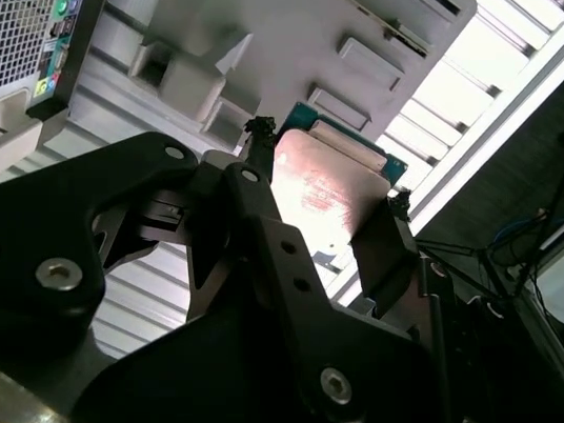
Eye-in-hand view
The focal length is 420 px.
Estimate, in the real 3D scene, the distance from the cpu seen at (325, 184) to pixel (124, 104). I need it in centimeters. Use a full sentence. The 3D distance between the cpu seen at (325, 184) and pixel (124, 104) comes to 30.9 cm.
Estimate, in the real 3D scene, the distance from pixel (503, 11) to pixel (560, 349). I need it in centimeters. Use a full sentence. The 3D distance between pixel (503, 11) and pixel (560, 349) comes to 112.9 cm.
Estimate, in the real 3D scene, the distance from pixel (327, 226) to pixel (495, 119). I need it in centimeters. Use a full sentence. The 3D distance between pixel (327, 226) and pixel (495, 119) comes to 29.1 cm.
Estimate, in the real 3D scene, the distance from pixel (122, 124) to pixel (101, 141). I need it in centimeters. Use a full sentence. The 3D distance between pixel (122, 124) and pixel (101, 141) comes to 3.0 cm.
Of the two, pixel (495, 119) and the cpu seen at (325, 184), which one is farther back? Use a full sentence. From the camera's viewpoint, the farther of pixel (495, 119) and the cpu seen at (325, 184) is pixel (495, 119).
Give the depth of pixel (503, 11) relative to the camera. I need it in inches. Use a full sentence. Seen from the camera, pixel (503, 11) lies at a depth of 12.8 in.
